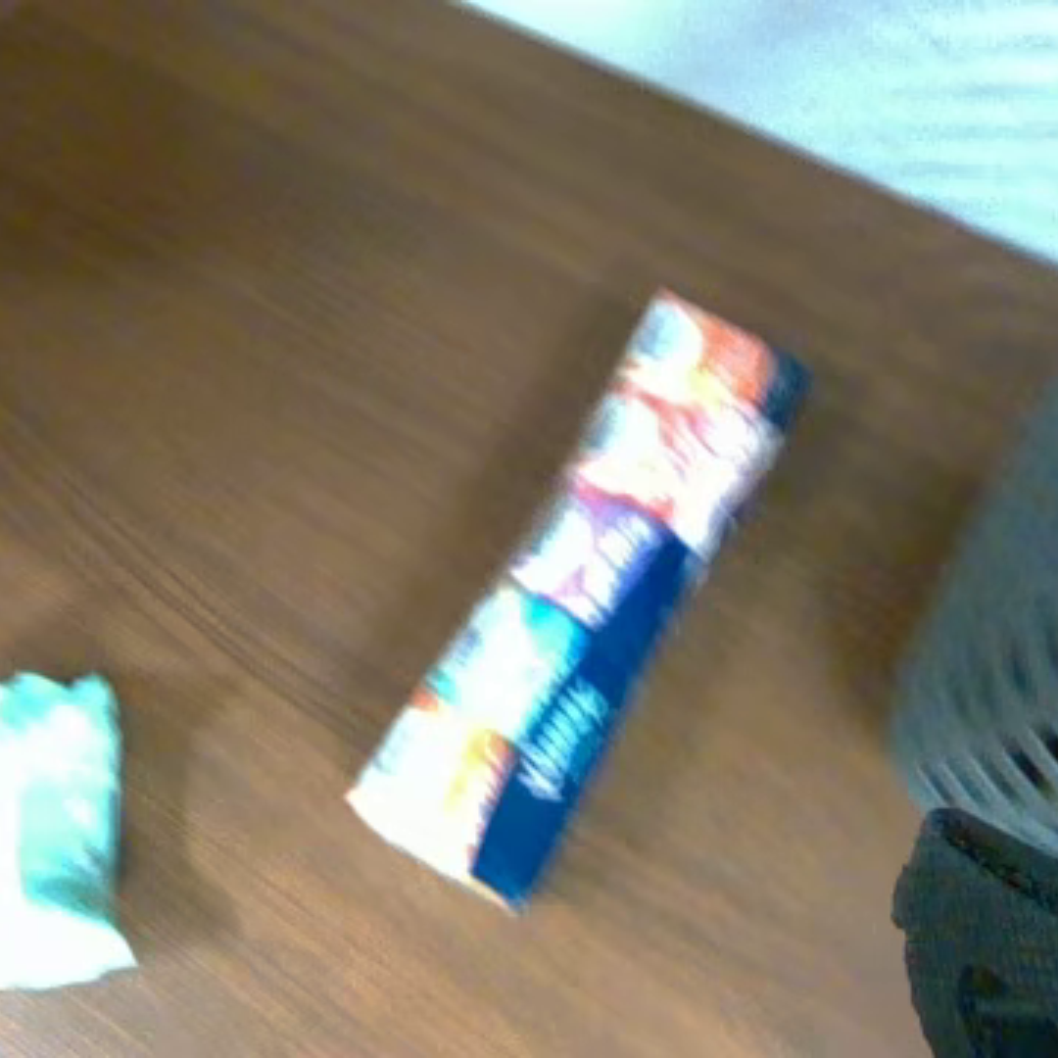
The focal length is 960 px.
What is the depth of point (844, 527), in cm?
45.3
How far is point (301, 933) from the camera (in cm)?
38.4
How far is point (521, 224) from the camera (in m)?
0.524
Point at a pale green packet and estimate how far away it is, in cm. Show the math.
Position in the image: (30, 936)
Edges: (20, 674), (40, 985)
Apparent span = √((40 - 20)² + (985 - 674)²) = 312 px
True span ≈ 11.8 cm
Distance = focal length · true span / apparent span = 960 · 11.8 / 312 = 36.3 cm
